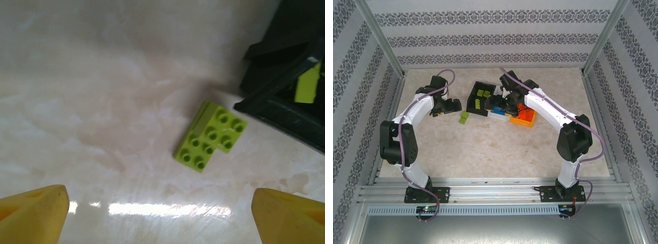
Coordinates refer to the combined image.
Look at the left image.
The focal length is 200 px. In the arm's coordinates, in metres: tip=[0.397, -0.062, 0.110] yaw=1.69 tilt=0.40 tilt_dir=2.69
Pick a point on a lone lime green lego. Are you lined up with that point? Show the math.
Lone lime green lego: pixel (209, 136)
Going straight down, the gripper lands at: (137, 148)
Error right in the picture ≈ 0.056 m
Error up in the picture ≈ 0.014 m
Picture right, in the arm's axes = (cos(yaw), sin(yaw)) = (cos(1.69), sin(1.69)) = (-0.119, 0.993)
Picture up, in the arm's axes = (-sin(yaw), cos(yaw)) = (-0.993, -0.119)
Move = error right × picture right + error up × picture up = 0.056 × (-0.119, 0.993) + 0.014 × (-0.993, -0.119) = (-0.021, 0.054) m
New position = tip + move = (0.397, -0.062) + (-0.021, 0.054) = (0.376, -0.008) m
Length of the move = √((-0.021)² + 0.054²) = 0.058 m
Lined up (within 0.02 m)? 0.058 ≥ 0.02, so no
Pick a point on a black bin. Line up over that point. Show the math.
Black bin: pixel (284, 108)
Going straight down, the gripper lands at: (137, 148)
Error right in the picture ≈ 0.113 m
Error up in the picture ≈ 0.038 m
Picture right, in the arm's axes = (cos(yaw), sin(yaw)) = (cos(1.69), sin(1.69)) = (-0.119, 0.993)
Picture up, in the arm's axes = (-sin(yaw), cos(yaw)) = (-0.993, -0.119)
Move = error right × picture right + error up × picture up = 0.113 × (-0.119, 0.993) + 0.038 × (-0.993, -0.119) = (-0.051, 0.108) m
New position = tip + move = (0.397, -0.062) + (-0.051, 0.108) = (0.346, 0.046) m
Length of the move = √((-0.051)² + 0.108²) = 0.119 m
Lined up before the move (within 0.02 m)? 0.119 ≥ 0.02, so no
